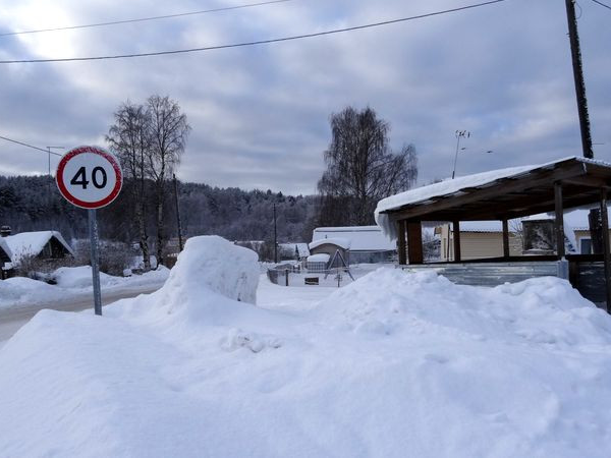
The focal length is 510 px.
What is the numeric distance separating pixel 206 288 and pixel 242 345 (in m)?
2.14

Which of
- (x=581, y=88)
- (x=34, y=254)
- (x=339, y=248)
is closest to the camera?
(x=581, y=88)

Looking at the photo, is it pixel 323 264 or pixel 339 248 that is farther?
pixel 339 248

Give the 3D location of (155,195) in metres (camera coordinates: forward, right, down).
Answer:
(34.42, -10.19, -2.25)

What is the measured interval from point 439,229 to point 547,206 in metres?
27.2

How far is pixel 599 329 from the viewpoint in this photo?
533 centimetres

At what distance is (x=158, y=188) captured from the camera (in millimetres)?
34322

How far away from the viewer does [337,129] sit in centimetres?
4290

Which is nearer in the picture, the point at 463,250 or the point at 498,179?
the point at 498,179

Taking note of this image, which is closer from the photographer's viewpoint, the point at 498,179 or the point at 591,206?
the point at 498,179

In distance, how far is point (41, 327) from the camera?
521cm

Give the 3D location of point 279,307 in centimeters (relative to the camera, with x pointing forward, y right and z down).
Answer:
(839, -43, 131)

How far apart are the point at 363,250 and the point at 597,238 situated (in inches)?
1148

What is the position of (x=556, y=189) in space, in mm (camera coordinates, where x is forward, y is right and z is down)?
(9399, 4703, -735)

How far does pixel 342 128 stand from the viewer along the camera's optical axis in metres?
42.7

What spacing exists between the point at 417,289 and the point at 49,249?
1500 inches

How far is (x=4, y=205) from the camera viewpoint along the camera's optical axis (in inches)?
3147

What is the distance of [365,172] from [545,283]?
3556 centimetres

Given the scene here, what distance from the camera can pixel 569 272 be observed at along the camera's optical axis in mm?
11282

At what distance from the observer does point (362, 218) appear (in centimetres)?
4559

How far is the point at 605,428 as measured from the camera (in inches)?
117

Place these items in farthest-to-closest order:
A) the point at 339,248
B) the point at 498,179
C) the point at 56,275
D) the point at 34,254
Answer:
the point at 339,248, the point at 34,254, the point at 56,275, the point at 498,179

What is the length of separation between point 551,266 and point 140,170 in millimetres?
29286
